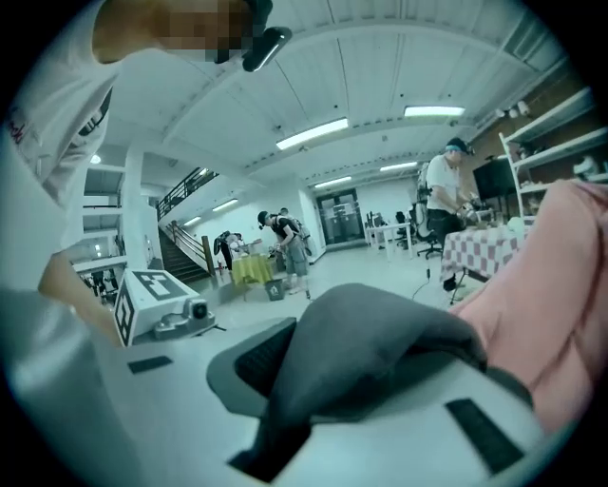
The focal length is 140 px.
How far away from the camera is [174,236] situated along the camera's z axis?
164.00 inches

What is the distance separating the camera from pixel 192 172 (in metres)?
3.648

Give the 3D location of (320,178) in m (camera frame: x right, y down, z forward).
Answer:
(0.511, -2.178, 4.497)

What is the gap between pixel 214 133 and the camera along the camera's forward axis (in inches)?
72.07

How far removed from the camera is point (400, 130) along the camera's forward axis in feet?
7.925

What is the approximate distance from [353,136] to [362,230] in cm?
298.5

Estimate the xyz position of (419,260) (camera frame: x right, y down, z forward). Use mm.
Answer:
(2248, 320, 2376)

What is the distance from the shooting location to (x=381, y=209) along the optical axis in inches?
178.40

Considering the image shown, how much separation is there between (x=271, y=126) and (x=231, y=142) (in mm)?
814

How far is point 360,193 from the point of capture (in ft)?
15.085

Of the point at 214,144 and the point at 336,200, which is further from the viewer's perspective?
the point at 336,200

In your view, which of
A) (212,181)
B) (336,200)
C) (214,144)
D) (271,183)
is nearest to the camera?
(214,144)

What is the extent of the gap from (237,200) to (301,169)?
89.92 inches

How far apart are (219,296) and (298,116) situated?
11.502 feet

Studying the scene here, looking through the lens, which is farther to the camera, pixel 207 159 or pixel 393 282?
pixel 207 159

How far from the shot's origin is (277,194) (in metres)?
4.182

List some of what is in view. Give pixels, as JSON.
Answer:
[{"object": "pink cushion", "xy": [560, 284]}, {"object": "dark grey strap", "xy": [370, 353]}]

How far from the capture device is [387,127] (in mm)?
2172
